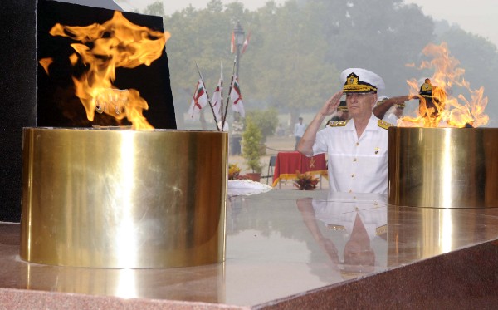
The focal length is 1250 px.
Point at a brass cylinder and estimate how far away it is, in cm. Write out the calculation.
Position in the image: (123, 198)
Endpoints: (23, 196), (224, 198)
Span in the image = sqrt((224 - 23)**2 + (198 - 196)**2) = 201 px
Actual span ~ 55.0 cm
Depth = focal length * actual span / span in the image = 1250 * 55.0 / 201 = 342.0 cm
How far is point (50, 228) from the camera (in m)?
3.418
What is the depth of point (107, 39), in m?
3.924
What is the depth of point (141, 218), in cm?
339.8
